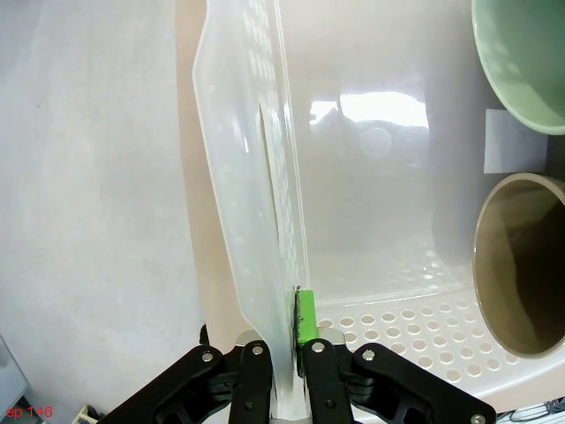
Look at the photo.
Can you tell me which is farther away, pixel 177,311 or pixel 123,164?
Pixel 177,311
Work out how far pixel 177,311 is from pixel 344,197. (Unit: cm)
123.7 cm
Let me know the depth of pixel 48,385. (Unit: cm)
176.8 cm
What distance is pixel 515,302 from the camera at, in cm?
16.6 cm
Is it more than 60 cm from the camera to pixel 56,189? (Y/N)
Y
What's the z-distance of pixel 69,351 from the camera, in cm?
152.8 cm
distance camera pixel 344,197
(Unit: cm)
20.6 cm
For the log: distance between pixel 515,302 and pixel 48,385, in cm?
277.2 cm
